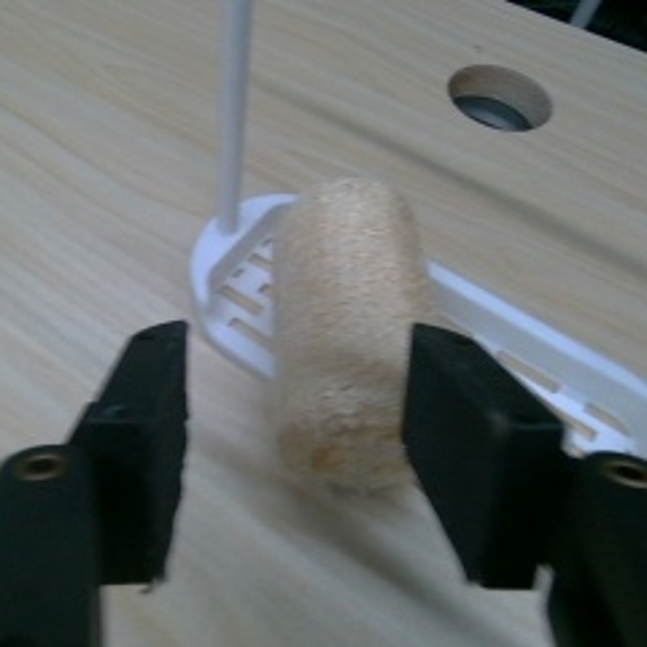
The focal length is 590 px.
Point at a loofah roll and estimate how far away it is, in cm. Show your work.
Location: (349, 273)
Edge pixels: (348, 486), (355, 179)
Span in the image = sqrt((355 - 348)^2 + (486 - 179)^2) = 307 px
Real span ≈ 8.5 cm
Depth = focal length * real span / span in the image = 590 * 8.5 / 307 = 16.3 cm
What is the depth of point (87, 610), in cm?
4.9
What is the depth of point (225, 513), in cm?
16.8
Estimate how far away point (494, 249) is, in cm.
22.4
